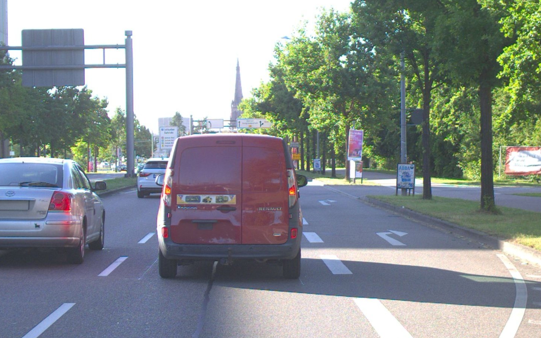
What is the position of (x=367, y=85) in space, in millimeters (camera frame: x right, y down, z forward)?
(5106, -4351, 67119)

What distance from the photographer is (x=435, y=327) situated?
11.4m

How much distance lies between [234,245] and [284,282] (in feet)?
3.15

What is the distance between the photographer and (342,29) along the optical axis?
69332 mm

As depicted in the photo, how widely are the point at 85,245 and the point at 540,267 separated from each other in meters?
6.20

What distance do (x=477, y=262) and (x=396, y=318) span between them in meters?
6.55

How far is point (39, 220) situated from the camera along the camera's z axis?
16169 mm

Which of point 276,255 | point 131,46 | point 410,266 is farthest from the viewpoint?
point 131,46

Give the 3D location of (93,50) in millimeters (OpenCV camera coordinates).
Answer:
(-9285, -6158, 67129)

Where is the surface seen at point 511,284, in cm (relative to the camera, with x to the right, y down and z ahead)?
(287, 136, 1524)

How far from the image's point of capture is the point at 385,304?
13028 millimetres

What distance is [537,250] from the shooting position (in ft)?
63.1

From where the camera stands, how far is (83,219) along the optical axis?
54.5 ft

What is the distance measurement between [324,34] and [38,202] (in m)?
53.6

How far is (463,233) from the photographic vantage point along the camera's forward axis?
25.0 m

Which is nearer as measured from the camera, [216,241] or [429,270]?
[216,241]

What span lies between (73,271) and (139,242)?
208 inches

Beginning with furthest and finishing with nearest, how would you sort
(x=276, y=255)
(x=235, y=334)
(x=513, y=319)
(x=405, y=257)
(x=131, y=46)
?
(x=131, y=46), (x=405, y=257), (x=276, y=255), (x=513, y=319), (x=235, y=334)

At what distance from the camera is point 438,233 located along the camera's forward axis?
24971mm

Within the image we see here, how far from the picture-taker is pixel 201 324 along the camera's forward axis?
11525 mm

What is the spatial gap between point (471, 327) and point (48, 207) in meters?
6.73

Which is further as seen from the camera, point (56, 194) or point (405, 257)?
point (405, 257)

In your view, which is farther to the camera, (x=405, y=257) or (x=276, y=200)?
(x=405, y=257)
